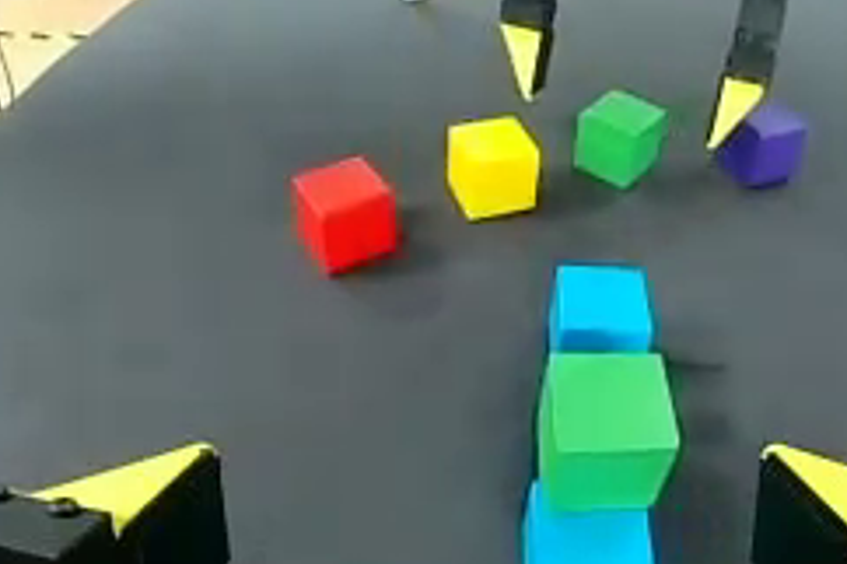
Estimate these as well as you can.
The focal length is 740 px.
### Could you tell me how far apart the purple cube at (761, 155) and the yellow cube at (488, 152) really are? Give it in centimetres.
13.3cm

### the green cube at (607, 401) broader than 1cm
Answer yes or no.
yes

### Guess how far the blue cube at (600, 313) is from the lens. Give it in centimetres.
23.7cm

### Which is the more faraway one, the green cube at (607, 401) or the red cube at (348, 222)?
the red cube

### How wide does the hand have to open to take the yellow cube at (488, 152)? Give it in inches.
1.4in

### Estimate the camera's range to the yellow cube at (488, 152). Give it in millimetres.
307mm

